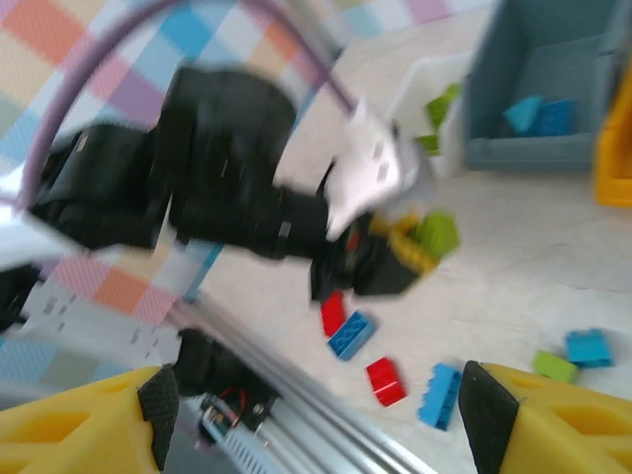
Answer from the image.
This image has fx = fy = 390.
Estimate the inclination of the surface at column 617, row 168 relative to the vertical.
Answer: ~4 degrees.
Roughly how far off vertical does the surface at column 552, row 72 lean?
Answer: ~89 degrees.
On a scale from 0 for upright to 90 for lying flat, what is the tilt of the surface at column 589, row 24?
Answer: ~3 degrees.
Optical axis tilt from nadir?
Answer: ~49 degrees.
